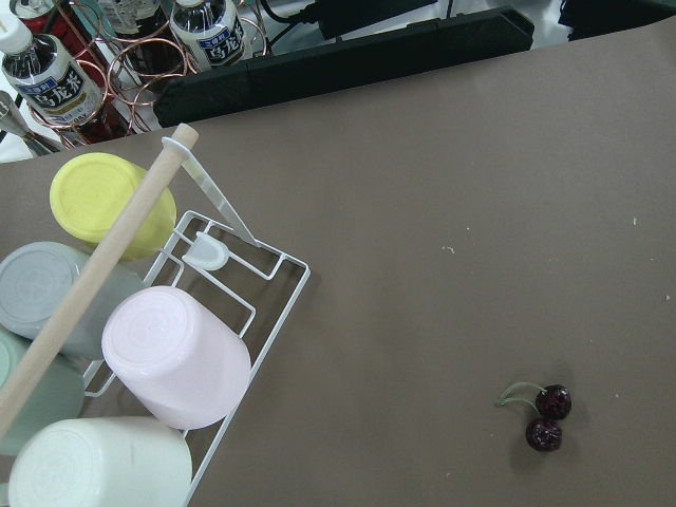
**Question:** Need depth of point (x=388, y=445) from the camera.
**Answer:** 0.386 meters

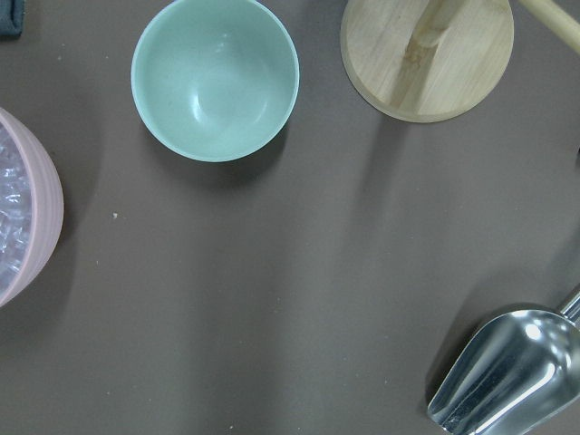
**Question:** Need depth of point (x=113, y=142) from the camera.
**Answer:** 0.395 meters

